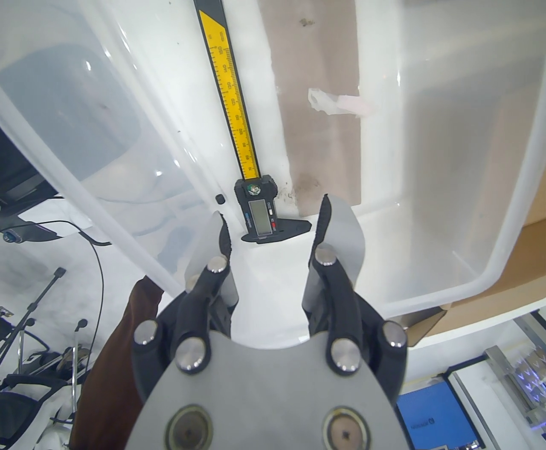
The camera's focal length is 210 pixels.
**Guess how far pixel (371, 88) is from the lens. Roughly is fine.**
approximately 14 cm

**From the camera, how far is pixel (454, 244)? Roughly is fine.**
approximately 14 cm

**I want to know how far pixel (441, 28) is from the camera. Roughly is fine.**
approximately 10 cm

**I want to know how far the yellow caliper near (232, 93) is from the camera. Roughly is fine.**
approximately 14 cm

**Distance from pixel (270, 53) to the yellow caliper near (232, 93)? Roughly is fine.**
approximately 4 cm

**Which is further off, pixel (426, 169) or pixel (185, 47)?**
pixel (426, 169)

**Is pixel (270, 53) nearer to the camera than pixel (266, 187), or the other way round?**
pixel (270, 53)

